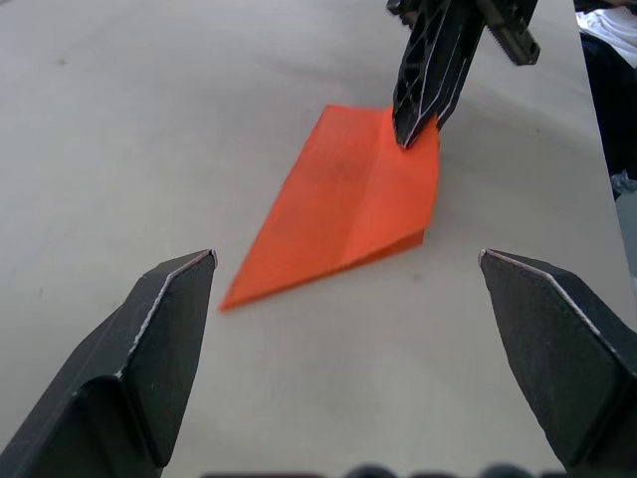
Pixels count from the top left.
- What depth would a depth sensor at the camera report for the surface at <585, 372>, in cm?
= 6.4
- What depth would a depth sensor at the camera report for the surface at <615, 362>, in cm?
= 5.8
- What depth would a depth sensor at the camera report for the surface at <138, 312>, in cm?
= 6.6
- What depth would a depth sensor at the camera report for the surface at <284, 312>, in cm?
= 16.9
- What depth would a depth sensor at the camera report for the surface at <366, 243>, in cm?
= 18.8
